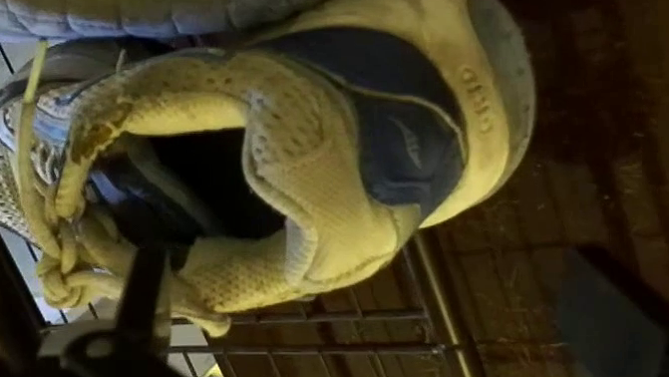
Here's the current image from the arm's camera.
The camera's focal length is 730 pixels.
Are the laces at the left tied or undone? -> Tied in a knot
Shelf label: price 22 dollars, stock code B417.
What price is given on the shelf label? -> 22 dollars
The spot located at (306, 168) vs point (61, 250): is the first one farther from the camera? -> No.
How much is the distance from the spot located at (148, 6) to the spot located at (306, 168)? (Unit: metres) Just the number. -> 0.10
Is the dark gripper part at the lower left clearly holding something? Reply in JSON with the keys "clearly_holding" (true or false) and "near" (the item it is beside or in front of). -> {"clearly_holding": false, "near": "shoe"}
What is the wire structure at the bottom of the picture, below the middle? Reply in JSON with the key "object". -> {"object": "wire rack"}
